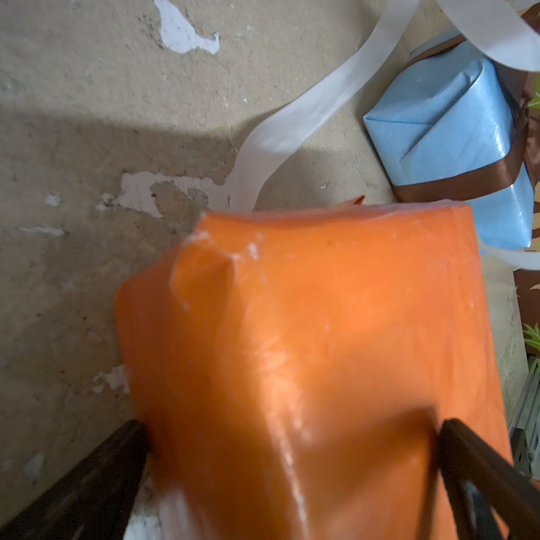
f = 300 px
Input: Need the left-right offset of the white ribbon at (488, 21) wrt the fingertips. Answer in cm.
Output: right 10.8 centimeters
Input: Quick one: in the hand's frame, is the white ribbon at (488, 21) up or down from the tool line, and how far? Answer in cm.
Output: up 12.7 centimeters
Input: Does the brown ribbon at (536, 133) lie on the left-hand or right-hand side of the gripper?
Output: right
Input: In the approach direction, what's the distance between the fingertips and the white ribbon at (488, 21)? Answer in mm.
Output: 148 millimeters
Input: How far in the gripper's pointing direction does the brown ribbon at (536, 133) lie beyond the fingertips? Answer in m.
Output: 0.192 meters
